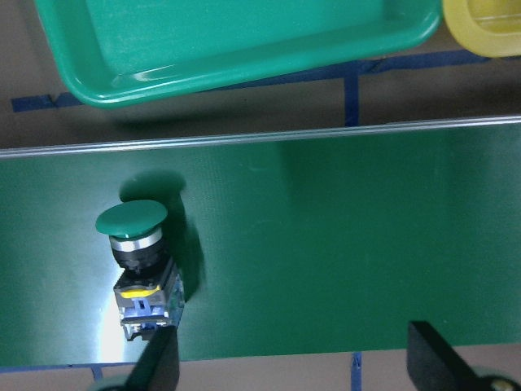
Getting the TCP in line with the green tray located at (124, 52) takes 10.8 cm left and 14.5 cm up.
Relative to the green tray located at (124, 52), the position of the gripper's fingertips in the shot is lower.
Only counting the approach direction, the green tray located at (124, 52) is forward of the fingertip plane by 11.9 cm.
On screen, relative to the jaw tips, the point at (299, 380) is lower.
